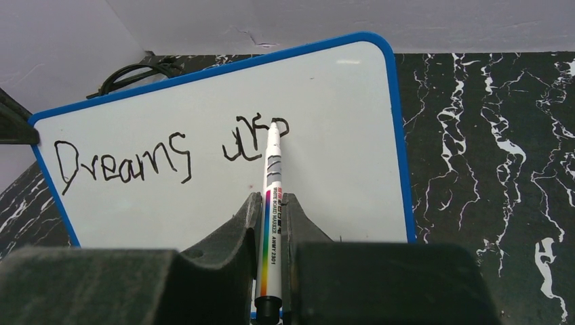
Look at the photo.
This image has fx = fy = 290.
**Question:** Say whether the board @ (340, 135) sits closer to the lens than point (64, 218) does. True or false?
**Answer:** True.

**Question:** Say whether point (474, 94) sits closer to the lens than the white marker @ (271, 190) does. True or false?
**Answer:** False.

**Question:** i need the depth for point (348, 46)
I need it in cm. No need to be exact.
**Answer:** 18 centimeters.

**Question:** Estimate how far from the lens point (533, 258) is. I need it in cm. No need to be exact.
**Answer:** 25 centimeters.

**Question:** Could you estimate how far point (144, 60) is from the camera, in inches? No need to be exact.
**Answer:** 30 inches.

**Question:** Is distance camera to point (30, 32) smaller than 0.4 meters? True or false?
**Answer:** False.

